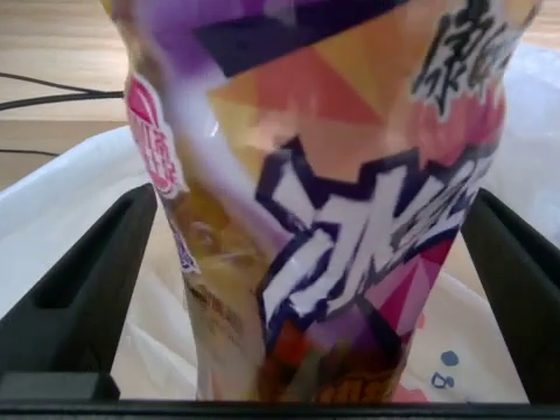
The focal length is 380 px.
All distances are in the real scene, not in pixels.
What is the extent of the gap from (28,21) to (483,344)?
0.440 meters

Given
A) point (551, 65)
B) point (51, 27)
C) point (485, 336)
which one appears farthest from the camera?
point (51, 27)

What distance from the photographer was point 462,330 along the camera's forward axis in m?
0.165

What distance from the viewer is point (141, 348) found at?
0.155m

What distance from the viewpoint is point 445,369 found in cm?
15.4

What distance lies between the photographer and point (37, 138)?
35.9cm

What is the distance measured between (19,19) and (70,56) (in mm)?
50

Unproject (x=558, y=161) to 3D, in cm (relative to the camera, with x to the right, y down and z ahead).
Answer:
(8.7, -1.5, 11.9)

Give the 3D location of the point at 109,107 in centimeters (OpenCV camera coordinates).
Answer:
(-17.4, -10.4, 38.6)

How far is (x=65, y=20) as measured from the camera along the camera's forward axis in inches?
13.74

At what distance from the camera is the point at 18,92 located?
1.284 ft

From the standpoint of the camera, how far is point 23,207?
122 millimetres

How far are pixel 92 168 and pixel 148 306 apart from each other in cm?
6.6

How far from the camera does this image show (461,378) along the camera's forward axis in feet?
0.494

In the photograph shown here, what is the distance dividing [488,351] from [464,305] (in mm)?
21

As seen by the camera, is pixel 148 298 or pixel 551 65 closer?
pixel 551 65

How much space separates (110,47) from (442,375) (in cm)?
38.3

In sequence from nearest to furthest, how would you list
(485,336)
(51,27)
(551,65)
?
(551,65) → (485,336) → (51,27)

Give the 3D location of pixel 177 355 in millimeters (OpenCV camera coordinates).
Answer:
(-42, 59, 155)

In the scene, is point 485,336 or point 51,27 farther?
point 51,27

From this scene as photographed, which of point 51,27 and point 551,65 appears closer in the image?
point 551,65

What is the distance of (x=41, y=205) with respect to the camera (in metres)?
0.127

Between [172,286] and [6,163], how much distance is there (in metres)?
0.255
